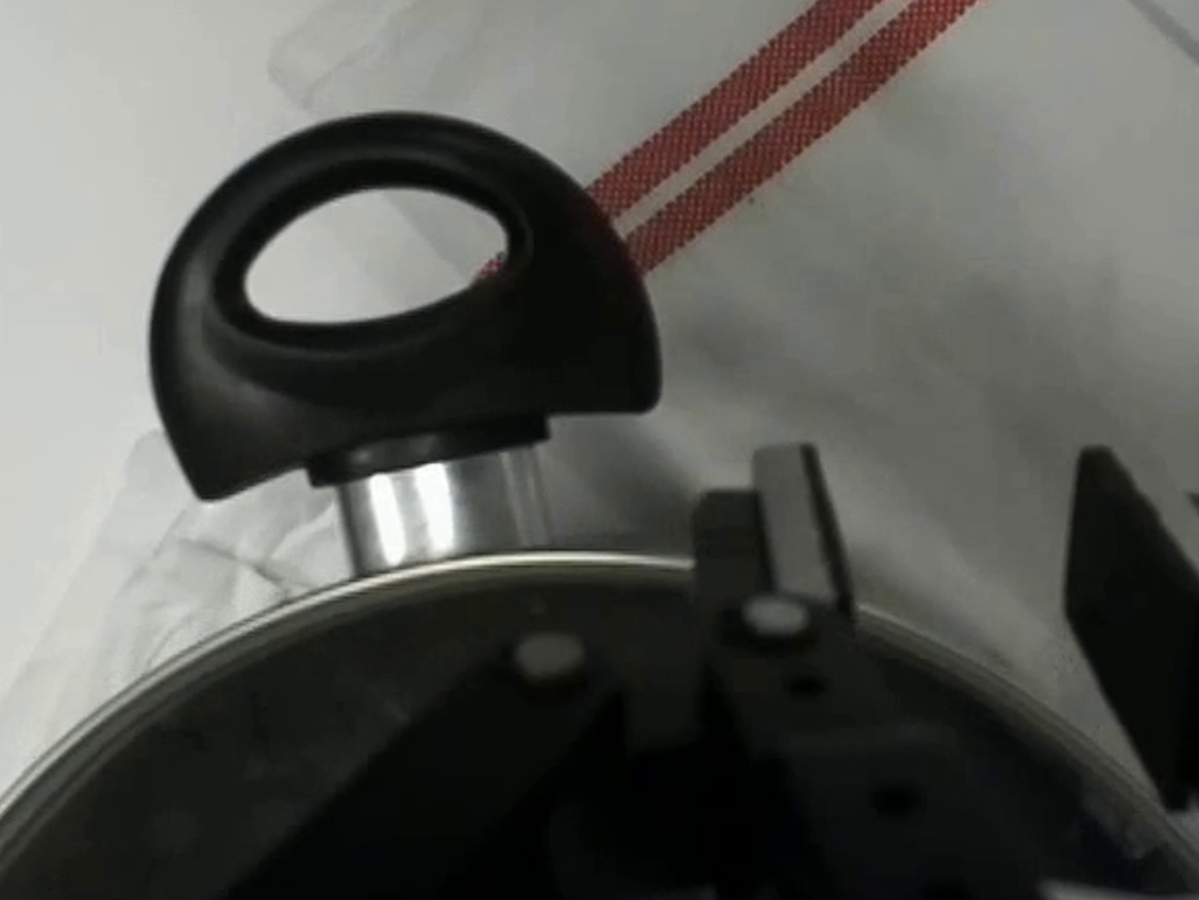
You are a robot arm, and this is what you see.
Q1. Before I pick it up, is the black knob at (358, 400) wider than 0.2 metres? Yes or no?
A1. No

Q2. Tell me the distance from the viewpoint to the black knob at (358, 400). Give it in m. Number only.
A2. 0.240

